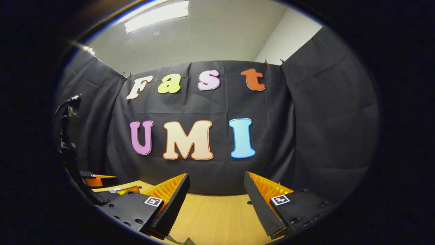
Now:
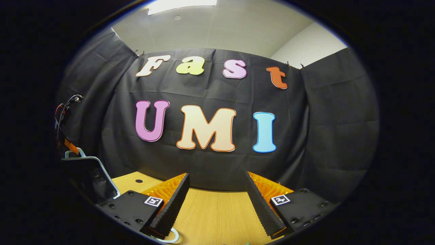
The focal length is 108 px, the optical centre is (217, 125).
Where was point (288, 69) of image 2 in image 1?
[266, 68]
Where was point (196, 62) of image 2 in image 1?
[173, 80]
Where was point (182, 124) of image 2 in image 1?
[166, 138]
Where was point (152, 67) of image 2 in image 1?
[138, 89]
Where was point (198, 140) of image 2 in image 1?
[180, 151]
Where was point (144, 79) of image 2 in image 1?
[134, 102]
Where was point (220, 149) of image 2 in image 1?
[200, 158]
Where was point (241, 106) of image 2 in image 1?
[216, 116]
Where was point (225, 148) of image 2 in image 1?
[204, 156]
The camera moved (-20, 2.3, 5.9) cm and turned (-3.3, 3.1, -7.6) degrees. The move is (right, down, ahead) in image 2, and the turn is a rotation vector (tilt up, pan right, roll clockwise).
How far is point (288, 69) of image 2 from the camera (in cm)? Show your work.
Same point in image 1: (266, 68)
Lens distortion: too large to triangulate
Estimated depth ≈ 81.7 cm
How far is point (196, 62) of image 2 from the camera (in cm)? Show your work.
Same point in image 1: (173, 80)
Lens distortion: too large to triangulate
Estimated depth ≈ 75.5 cm
